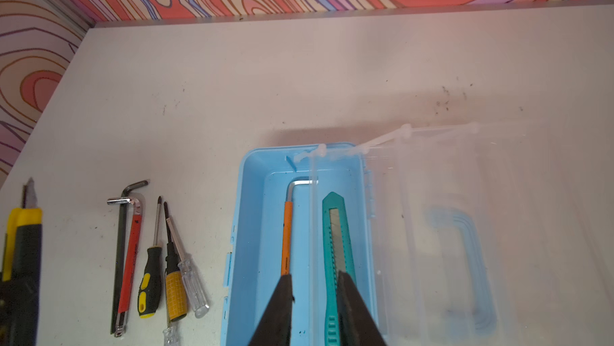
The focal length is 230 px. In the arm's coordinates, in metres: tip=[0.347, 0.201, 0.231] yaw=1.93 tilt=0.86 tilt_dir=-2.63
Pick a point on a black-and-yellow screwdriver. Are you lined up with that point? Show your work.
Black-and-yellow screwdriver: at (149, 295)
Going straight down, the gripper lands at: (333, 268)
Error right in the picture ≈ -0.252 m
Error up in the picture ≈ -0.035 m
Picture right, in the arm's axes = (cos(yaw), sin(yaw)) = (cos(1.93), sin(1.93)) = (-0.352, 0.936)
Picture up, in the arm's axes = (-sin(yaw), cos(yaw)) = (-0.936, -0.352)
Move = error right × picture right + error up × picture up = -0.252 × (-0.352, 0.936) + (-0.035) × (-0.936, -0.352) = (0.121, -0.224) m
Goal = tip + move = (0.347, 0.201) + (0.121, -0.224) = (0.468, -0.023) m
Distance to move = √(0.121² + (-0.224)²) = 0.255 m
Lined up (within 0.02 m)? 0.255 ≥ 0.02, so no
